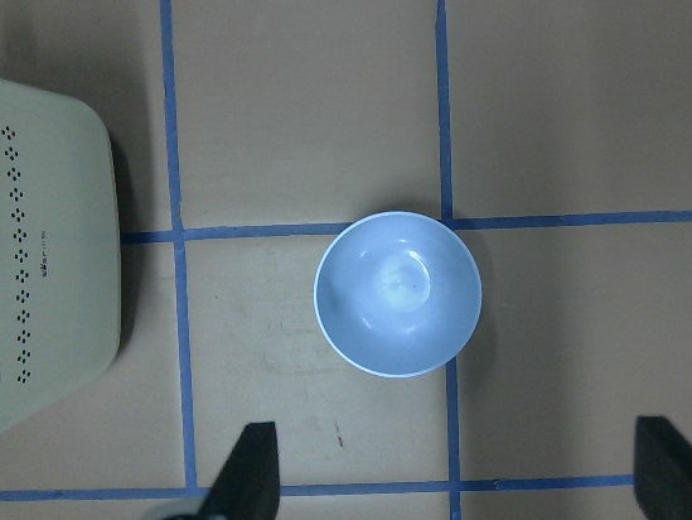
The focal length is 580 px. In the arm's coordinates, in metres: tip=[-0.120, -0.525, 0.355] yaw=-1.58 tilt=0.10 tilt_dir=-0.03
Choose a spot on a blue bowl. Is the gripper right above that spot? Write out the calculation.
Blue bowl: pixel (396, 285)
Spot straight below the gripper: (423, 280)
Error right in the image ≈ -0.025 m
Error up in the image ≈ -0.005 m
Image right, in the arm's axes = (cos(yaw), sin(yaw)) = (cos(-1.58), sin(-1.58)) = (-0.009, -1.000)
Image up, in the arm's axes = (-sin(yaw), cos(yaw)) = (1.000, -0.009)
Move = error right × image right + error up × image up = -0.025 × (-0.009, -1.000) + (-0.005) × (1.000, -0.009) = (-0.005, 0.025) m
Target = tip + move = (-0.120, -0.525) + (-0.005, 0.025) = (-0.125, -0.500) m
Distance to move = √((-0.005)² + 0.025²) = 0.025 m
Lined up (within 0.02 m)? 0.025 ≥ 0.02, so no
